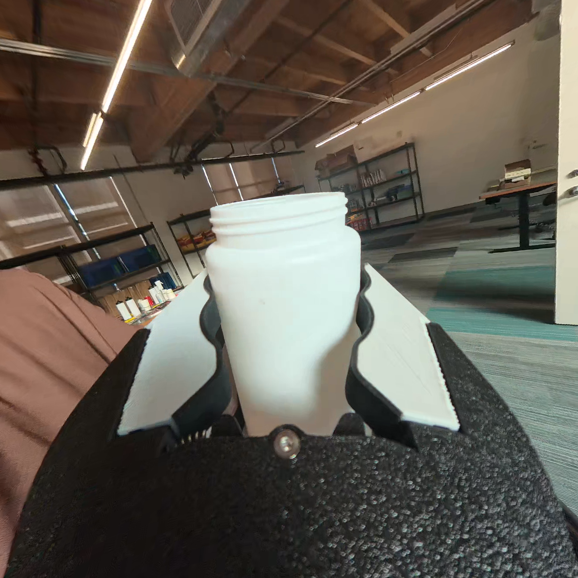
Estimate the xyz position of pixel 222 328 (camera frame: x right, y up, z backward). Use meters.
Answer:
(-0.034, -0.020, -0.124)

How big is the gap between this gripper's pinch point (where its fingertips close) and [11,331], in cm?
35.0

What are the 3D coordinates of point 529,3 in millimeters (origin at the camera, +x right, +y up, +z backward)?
(3940, 4686, -3980)

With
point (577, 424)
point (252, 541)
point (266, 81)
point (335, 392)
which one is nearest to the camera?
point (252, 541)

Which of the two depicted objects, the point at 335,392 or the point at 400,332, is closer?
the point at 400,332

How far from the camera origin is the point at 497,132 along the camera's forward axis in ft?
15.95

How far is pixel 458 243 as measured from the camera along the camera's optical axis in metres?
3.75

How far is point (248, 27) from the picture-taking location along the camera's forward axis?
2186 millimetres

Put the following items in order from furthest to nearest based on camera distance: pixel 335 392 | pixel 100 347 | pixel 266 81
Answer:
1. pixel 266 81
2. pixel 100 347
3. pixel 335 392

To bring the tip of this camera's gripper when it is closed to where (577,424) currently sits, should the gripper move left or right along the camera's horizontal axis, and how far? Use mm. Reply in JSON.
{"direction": "right", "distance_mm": 1348}

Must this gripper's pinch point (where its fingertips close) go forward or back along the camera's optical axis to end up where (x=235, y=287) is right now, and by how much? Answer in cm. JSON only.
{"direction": "back", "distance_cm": 5.2}

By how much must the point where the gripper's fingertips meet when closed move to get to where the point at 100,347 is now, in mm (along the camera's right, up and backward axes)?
(-266, -97, -190)

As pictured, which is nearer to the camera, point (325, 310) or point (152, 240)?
point (325, 310)

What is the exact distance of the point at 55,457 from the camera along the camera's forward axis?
0.173ft

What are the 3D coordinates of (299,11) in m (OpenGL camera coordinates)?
(0.123, 3.207, -2.800)

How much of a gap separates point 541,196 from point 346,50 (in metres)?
4.49

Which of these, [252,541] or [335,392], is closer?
[252,541]

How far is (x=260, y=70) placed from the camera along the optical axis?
3381 mm

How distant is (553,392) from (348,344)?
188.6 cm

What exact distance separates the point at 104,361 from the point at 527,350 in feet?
7.30

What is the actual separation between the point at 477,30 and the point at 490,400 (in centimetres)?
735.2

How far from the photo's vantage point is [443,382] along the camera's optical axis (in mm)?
69

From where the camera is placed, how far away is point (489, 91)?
468.5cm

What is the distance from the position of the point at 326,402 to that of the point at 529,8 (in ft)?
23.89

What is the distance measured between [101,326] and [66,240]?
466.7 centimetres

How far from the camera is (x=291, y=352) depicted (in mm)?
111

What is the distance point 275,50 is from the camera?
11.027 ft
